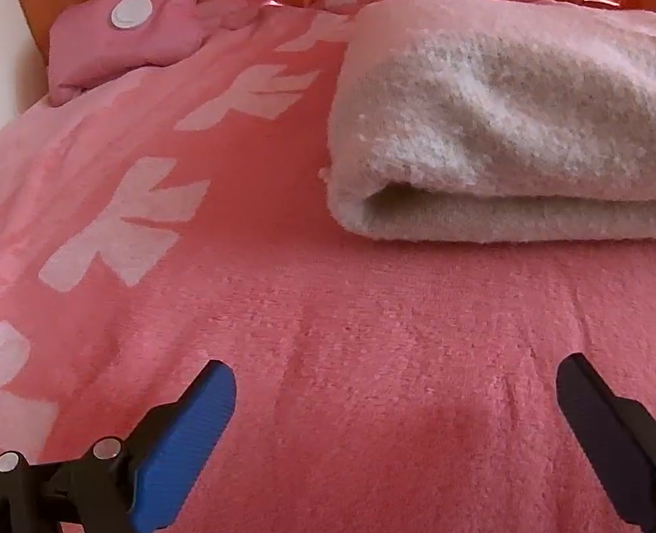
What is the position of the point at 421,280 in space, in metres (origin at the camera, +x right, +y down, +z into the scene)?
(0.040, 0.006, 0.176)

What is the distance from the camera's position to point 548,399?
12.9 centimetres

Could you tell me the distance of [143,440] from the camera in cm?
7.9

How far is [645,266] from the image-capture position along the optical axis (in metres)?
0.151

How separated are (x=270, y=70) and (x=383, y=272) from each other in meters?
0.271

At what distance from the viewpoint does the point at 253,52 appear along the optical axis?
39.7 centimetres

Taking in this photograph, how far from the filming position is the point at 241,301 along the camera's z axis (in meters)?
0.187

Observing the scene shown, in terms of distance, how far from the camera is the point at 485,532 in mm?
106

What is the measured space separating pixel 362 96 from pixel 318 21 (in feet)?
1.154

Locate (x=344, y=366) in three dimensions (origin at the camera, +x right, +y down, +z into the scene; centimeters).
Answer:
(0.6, 3.9, 15.7)

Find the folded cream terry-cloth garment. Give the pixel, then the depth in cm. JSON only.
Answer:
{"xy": [554, 127], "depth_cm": 14.5}

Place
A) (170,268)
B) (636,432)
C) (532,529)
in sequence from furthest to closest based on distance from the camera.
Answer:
1. (170,268)
2. (532,529)
3. (636,432)

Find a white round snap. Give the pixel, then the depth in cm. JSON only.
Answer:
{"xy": [131, 11], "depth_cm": 40.1}

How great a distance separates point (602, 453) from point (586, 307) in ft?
0.296

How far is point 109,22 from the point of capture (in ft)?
1.316

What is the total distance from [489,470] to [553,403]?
0.113 feet

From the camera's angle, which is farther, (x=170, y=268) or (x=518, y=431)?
(x=170, y=268)

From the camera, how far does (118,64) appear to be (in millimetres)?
416

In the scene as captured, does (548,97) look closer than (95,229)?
Yes
